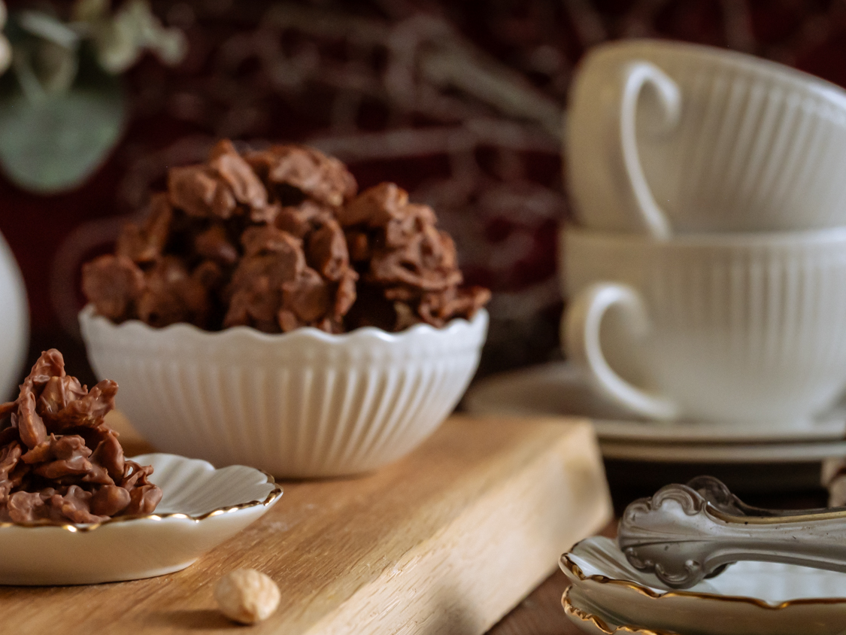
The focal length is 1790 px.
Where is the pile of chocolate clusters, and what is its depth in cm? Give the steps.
Position in the image: (282, 253)
Opposite edges: (86, 263), (455, 256)
Span in the image = √((455 - 86)² + (263 - 256)²) = 369 px
True span ≈ 11.4 cm
Distance = focal length · true span / span in the image = 1790 · 11.4 / 369 = 55.3 cm
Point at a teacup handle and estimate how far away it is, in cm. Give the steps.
Position in the image: (631, 142)
Opposite edges: (642, 61), (651, 235)
Span in the image = √((651 - 642)² + (235 - 61)²) = 174 px
True span ≈ 6.4 cm
Distance = focal length · true span / span in the image = 1790 · 6.4 / 174 = 65.8 cm
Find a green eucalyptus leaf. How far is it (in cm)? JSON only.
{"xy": [52, 132], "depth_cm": 81.0}
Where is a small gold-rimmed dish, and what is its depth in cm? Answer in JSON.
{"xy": [45, 545], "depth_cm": 44.3}
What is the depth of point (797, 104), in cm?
65.7
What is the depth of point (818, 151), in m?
0.658
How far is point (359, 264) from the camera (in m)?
0.557
